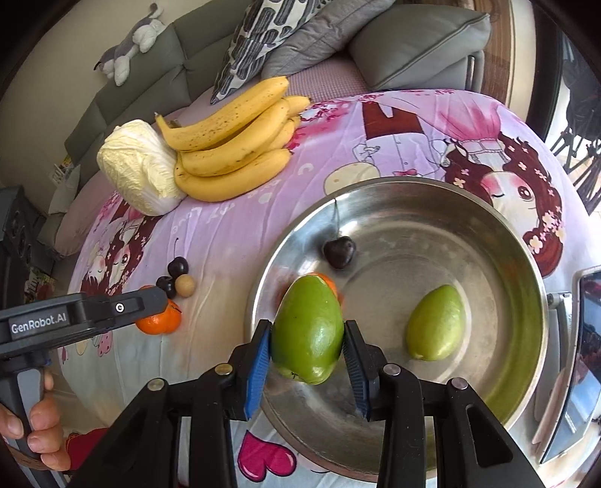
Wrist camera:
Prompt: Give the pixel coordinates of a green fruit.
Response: (307, 331)

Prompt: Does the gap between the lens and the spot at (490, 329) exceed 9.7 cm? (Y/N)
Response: Y

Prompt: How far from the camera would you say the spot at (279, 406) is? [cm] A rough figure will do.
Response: 13 cm

